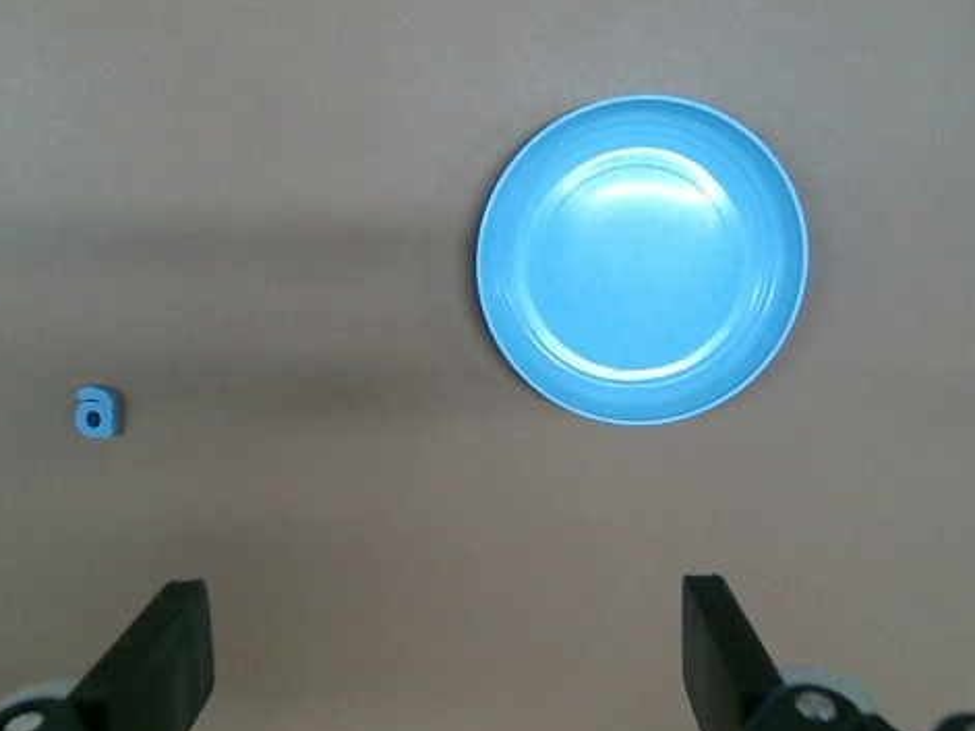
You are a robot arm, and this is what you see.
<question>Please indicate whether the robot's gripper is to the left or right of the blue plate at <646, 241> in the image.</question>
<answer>Left</answer>
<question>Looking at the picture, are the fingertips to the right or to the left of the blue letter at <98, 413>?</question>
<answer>Right</answer>
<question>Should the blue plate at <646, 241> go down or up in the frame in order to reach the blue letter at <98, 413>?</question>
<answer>Down</answer>
